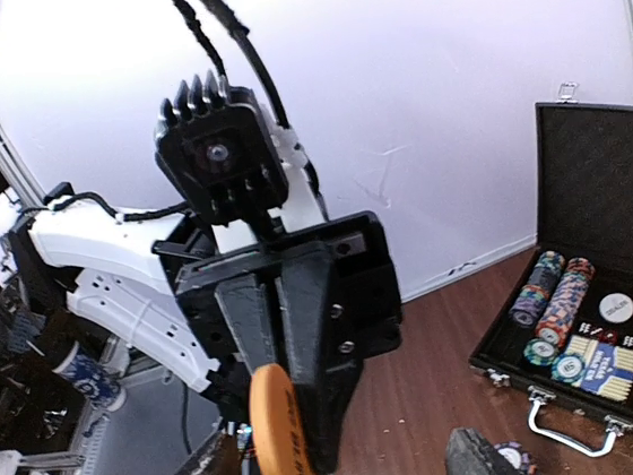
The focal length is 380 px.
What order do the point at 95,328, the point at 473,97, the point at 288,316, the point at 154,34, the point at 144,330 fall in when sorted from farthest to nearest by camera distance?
the point at 95,328, the point at 473,97, the point at 154,34, the point at 144,330, the point at 288,316

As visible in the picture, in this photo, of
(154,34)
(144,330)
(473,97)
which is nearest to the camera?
(144,330)

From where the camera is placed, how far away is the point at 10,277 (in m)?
2.63

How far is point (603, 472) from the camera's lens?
0.26 meters

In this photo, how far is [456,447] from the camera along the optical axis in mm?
77

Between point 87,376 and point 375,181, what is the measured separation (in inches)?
25.36

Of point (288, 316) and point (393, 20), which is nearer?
point (288, 316)

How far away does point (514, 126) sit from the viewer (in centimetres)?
51.2

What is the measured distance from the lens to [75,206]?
1.099 feet

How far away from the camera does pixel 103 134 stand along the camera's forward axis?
488mm

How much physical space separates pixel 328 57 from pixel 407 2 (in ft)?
0.42

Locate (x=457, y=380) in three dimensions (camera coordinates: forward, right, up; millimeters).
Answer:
(433, 174, -178)

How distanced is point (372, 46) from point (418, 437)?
1.603 ft

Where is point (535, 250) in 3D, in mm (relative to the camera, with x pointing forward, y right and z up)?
(532, 341, -19)

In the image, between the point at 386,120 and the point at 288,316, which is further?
the point at 386,120

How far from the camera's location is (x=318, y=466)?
10.2cm

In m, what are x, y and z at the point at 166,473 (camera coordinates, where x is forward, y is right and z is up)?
(0.495, -0.241, -0.368)

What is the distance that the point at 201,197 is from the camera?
0.14 meters

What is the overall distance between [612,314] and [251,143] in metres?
0.48

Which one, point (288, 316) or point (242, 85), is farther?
point (242, 85)

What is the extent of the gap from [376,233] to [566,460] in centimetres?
34.4

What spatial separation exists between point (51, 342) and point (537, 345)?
822mm

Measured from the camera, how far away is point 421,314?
549mm
